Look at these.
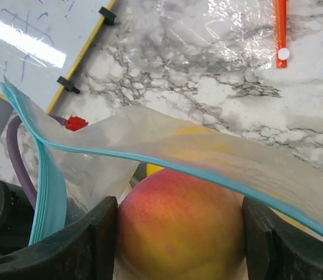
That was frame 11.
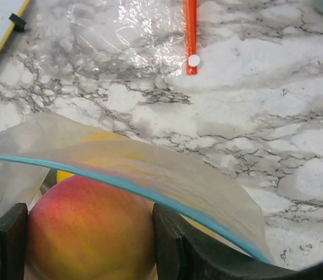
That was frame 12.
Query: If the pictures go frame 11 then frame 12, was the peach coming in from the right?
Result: yes
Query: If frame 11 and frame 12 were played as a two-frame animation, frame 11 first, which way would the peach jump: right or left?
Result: left
